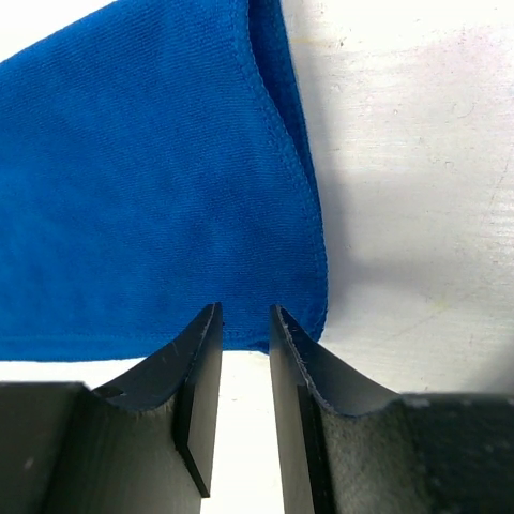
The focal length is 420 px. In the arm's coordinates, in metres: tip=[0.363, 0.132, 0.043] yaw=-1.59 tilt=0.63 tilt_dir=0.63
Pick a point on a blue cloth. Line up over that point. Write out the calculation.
Blue cloth: pixel (115, 182)
Spot straight below the gripper: (266, 290)
Error right in the picture ≈ -0.067 m
Error up in the picture ≈ 0.038 m
Picture right, in the arm's axes = (cos(yaw), sin(yaw)) = (cos(-1.59), sin(-1.59)) = (-0.019, -1.000)
Picture up, in the arm's axes = (-sin(yaw), cos(yaw)) = (1.000, -0.019)
Move = error right * picture right + error up * picture up = -0.067 * (-0.019, -1.000) + 0.038 * (1.000, -0.019) = (0.039, 0.066) m
New position = tip + move = (0.363, 0.132) + (0.039, 0.066) = (0.402, 0.198) m
Length of the move = sqrt(0.039^2 + 0.066^2) = 0.077 m
Lined up already (within 0.02 m)? 0.077 >= 0.02, so no
